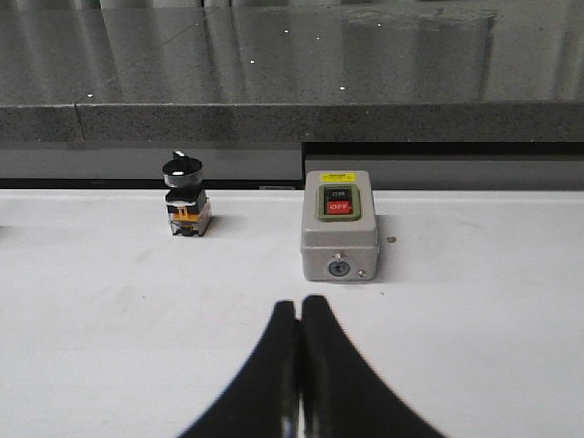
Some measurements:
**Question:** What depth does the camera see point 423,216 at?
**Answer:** 18.8 inches

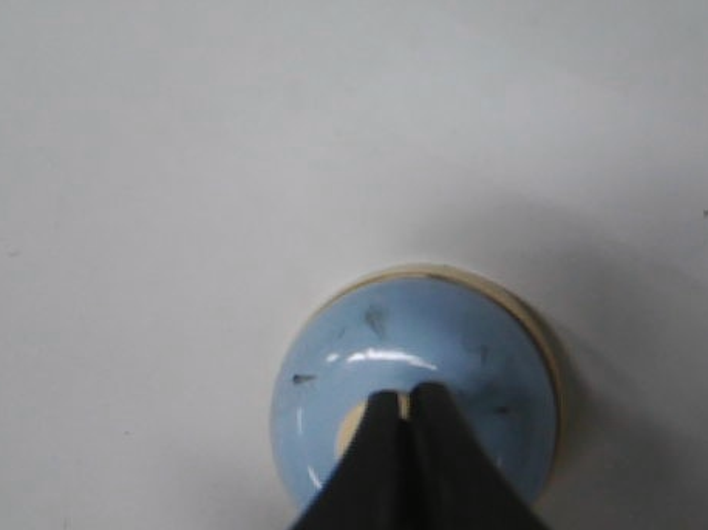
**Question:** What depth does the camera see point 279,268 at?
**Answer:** 7.3 inches

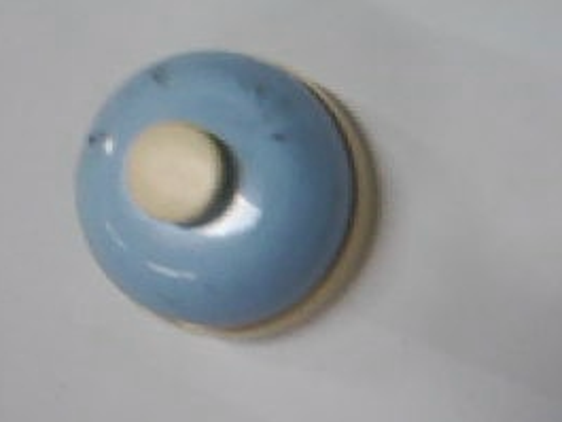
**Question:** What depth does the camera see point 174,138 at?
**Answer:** 8.2 inches

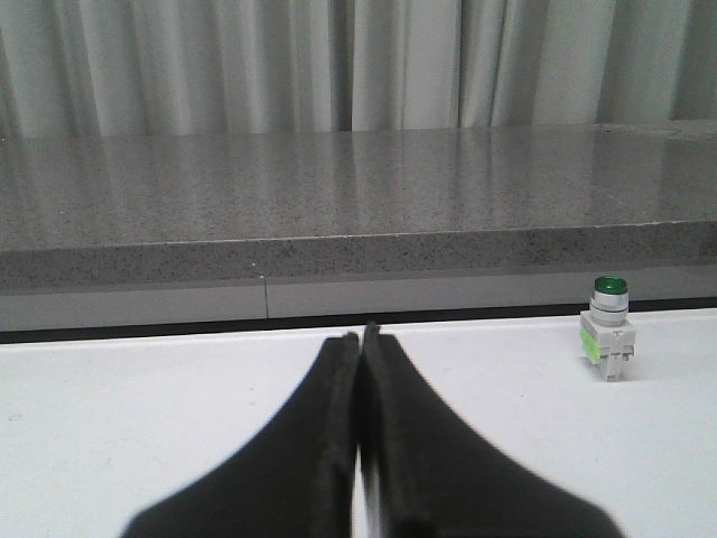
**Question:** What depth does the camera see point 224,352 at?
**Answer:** 19.8 inches

